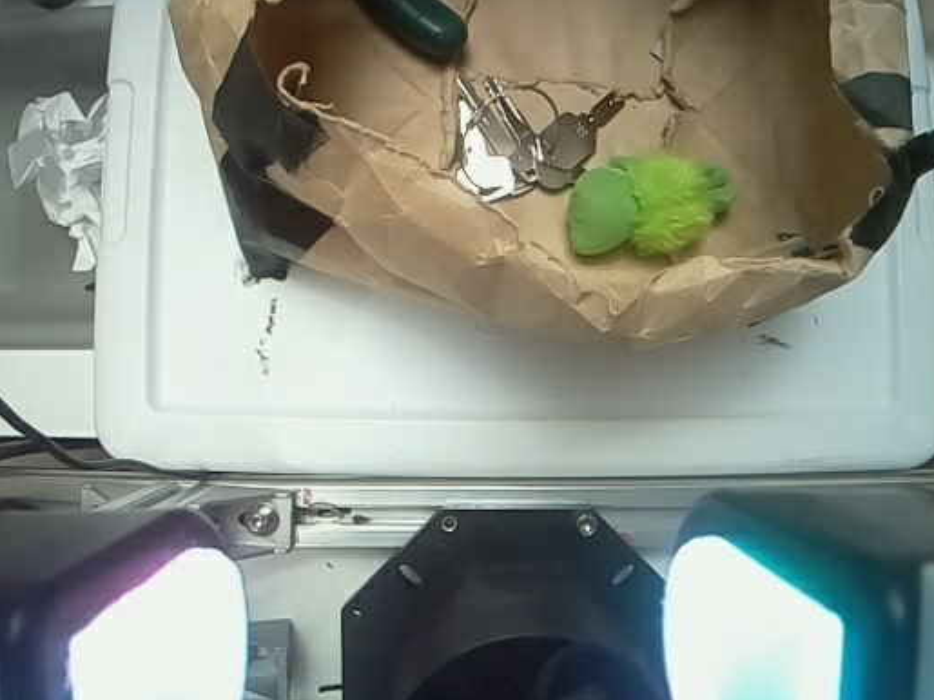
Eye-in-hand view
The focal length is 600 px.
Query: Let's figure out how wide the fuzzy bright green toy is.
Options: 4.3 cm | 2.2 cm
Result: 4.3 cm
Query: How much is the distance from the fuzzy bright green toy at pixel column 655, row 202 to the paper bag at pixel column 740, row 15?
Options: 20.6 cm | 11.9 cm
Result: 11.9 cm
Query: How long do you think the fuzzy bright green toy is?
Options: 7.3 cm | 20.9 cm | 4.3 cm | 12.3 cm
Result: 7.3 cm
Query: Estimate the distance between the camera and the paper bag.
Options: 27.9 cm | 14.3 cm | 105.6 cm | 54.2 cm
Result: 27.9 cm
